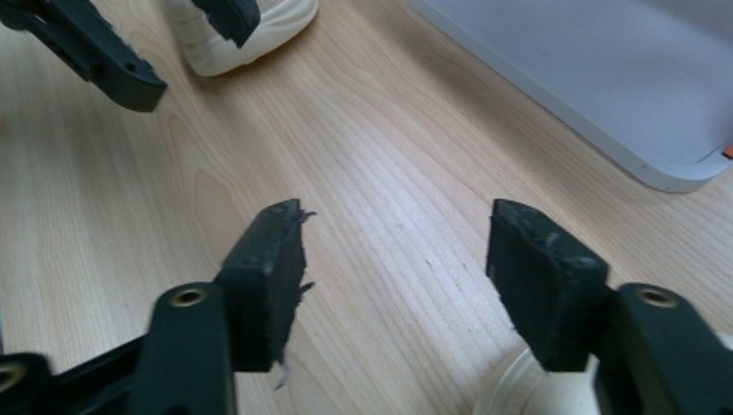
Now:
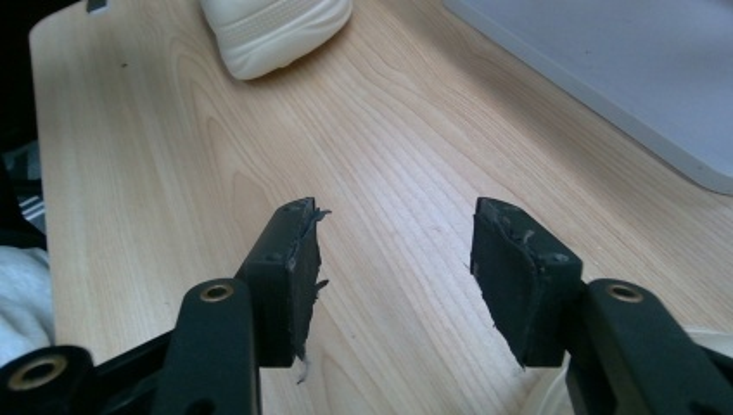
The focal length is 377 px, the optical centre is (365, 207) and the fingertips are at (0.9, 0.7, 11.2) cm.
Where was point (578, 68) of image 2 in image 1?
[535, 69]
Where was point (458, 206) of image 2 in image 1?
[421, 204]
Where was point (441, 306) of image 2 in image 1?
[403, 303]
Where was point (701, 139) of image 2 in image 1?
[644, 139]
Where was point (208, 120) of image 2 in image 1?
[169, 117]
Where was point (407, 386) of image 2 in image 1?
[369, 382]
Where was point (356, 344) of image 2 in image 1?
[320, 342]
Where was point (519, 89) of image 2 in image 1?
[480, 89]
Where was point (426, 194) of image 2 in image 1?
[389, 192]
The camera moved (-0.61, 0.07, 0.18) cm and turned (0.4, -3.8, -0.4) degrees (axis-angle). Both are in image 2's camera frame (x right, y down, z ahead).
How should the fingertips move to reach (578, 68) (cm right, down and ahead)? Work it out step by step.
Same point in image 1: (535, 69)
Lens distortion: small, but the parallax is too slight for a reliable depth
Depth ≈ 22.3 cm
Right of the camera = (x - centre x) × depth / focal length = (578 - 365) × 22.3 / 377 = 12.6 cm
Down from the camera = (y - centre y) × depth / focal length = (68 - 207) × 22.3 / 377 = -8.2 cm
From the fingertips = (right, down, depth) - fingertips = (12.6, -8.2, 22.3) - (0.9, 0.7, 11.2) = (11.7, -8.9, 11.1) cm
Is that point where the fingertips would close? no
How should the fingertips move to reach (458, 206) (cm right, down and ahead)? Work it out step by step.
Same point in image 1: (421, 204)
Lens distortion: small, but the parallax is too slight for a reliable depth
Depth ≈ 20.1 cm
Right of the camera = (x - centre x) × depth / focal length = (458 - 365) × 20.1 / 377 = 5.0 cm
Down from the camera = (y - centre y) × depth / focal length = (206 - 207) × 20.1 / 377 = -0.1 cm
From the fingertips = (right, down, depth) - fingertips = (5.0, -0.1, 20.1) - (0.9, 0.7, 11.2) = (4.1, -0.8, 8.9) cm
Is that point where the fingertips would close? no
